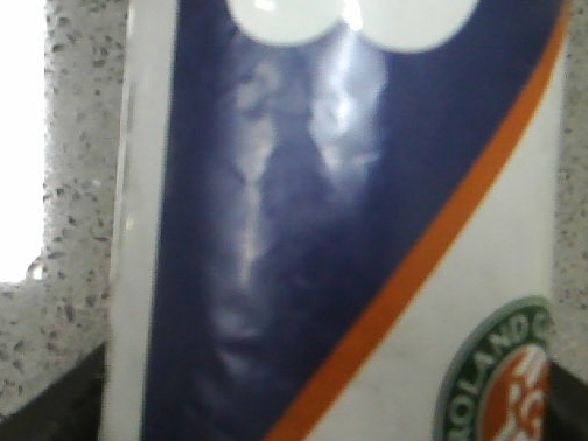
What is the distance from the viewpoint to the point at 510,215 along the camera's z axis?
70 millimetres

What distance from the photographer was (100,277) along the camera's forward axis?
5.05 inches

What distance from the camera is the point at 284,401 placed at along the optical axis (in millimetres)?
66

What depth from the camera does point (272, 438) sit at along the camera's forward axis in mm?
67

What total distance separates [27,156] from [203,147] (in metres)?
0.073

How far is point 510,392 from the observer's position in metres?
0.072

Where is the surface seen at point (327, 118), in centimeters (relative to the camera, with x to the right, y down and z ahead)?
(0.4, -1.2, 6.5)

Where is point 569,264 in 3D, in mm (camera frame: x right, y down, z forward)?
(75, 12, 158)

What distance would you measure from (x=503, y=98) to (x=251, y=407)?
4.7 centimetres

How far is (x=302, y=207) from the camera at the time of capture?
6.5 centimetres

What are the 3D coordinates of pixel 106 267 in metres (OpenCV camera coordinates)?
(-0.042, 0.010, 0.129)

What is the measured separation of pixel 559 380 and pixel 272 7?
0.068 meters

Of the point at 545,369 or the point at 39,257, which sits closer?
the point at 545,369

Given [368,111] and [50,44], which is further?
[50,44]

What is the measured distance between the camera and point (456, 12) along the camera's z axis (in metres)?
0.066

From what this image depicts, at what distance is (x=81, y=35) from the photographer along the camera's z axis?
0.411 feet

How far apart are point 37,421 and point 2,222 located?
5.6cm

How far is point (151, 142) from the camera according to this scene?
72mm

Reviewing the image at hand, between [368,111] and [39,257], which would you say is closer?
[368,111]

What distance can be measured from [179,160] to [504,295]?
4.3 centimetres
